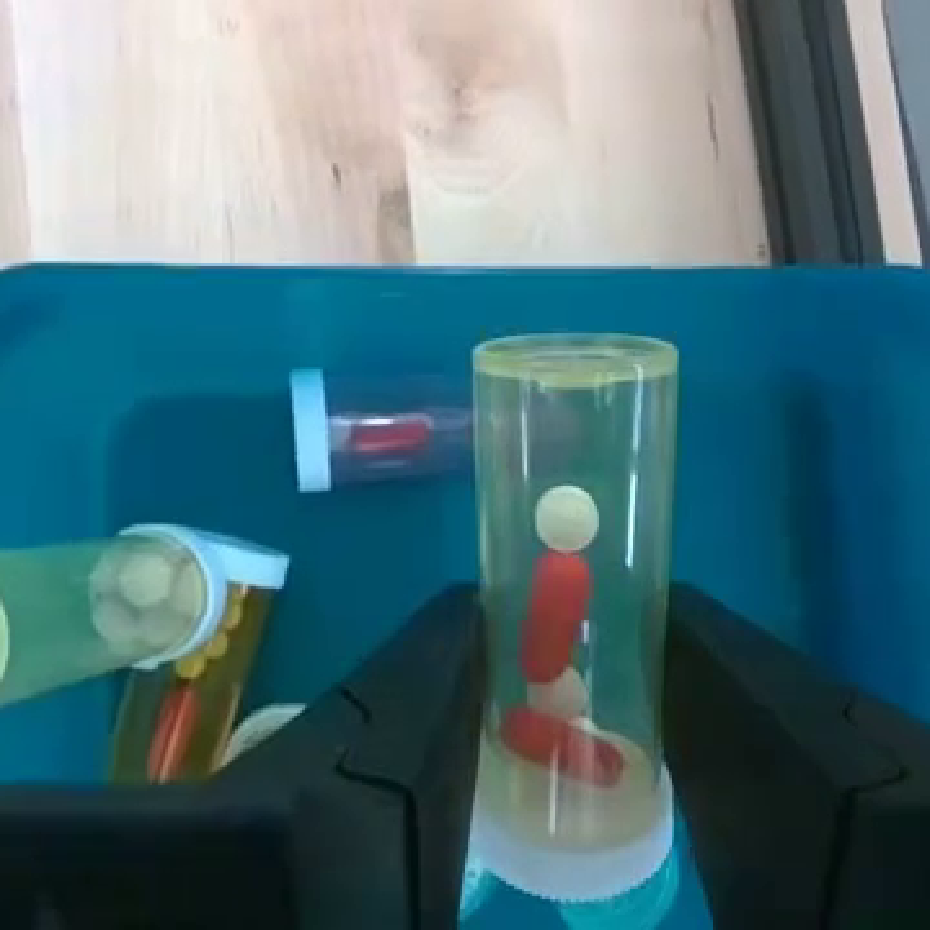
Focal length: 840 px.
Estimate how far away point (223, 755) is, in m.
0.179
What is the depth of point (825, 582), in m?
0.208
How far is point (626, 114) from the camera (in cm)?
21.9
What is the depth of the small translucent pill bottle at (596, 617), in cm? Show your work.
Actual size ≈ 2.0 cm
Opposite edges: (486, 617), (665, 617)
Size in pixels = 665 − 486 = 179 px
Depth = focal length × actual size ÷ size in pixels = 840 × 2.0 ÷ 179 = 9.4 cm
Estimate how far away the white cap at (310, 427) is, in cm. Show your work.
Actual size ≈ 2.6 cm
Opposite edges: (307, 369), (315, 490)
Size in pixels = √((315 − 307)² + (490 − 369)²) = 121 px
Depth = focal length × actual size ÷ size in pixels = 840 × 2.6 ÷ 121 = 18.0 cm
